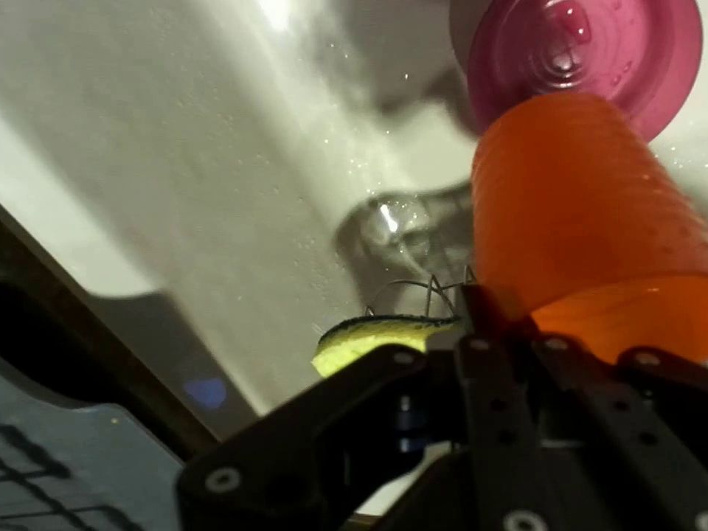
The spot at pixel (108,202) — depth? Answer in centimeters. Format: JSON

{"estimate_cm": 24.6}

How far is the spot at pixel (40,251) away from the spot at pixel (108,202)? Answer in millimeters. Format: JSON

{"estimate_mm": 34}

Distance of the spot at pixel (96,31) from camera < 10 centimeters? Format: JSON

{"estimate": false}

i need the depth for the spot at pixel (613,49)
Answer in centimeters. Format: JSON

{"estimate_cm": 30.7}

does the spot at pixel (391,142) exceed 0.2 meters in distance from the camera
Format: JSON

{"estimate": true}

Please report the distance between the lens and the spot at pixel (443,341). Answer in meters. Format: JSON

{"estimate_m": 0.142}

